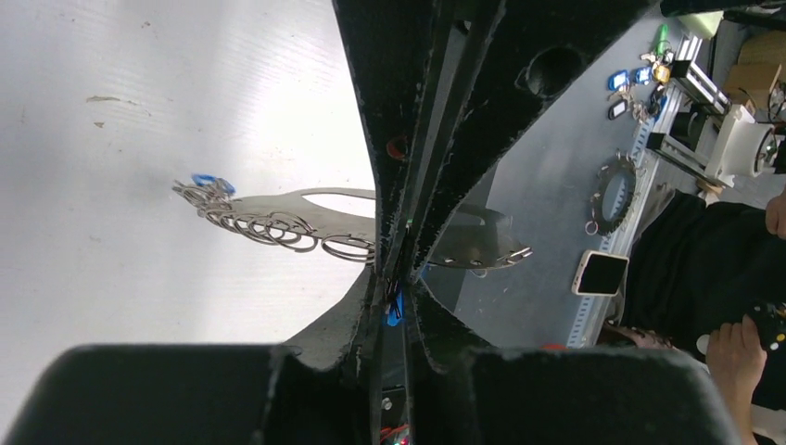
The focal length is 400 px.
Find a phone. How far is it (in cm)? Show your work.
Pixel: (602, 266)
Edges: (594, 295), (605, 253)
Apparent span = sqrt((605 - 594)**2 + (295 - 253)**2) = 43 px
Physical span ~ 7.8 cm
Depth = focal length * physical span / apparent span = 400 * 7.8 / 43 = 72.6 cm
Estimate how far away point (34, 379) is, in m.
0.28
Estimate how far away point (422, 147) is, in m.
0.08
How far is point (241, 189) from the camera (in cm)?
32.6
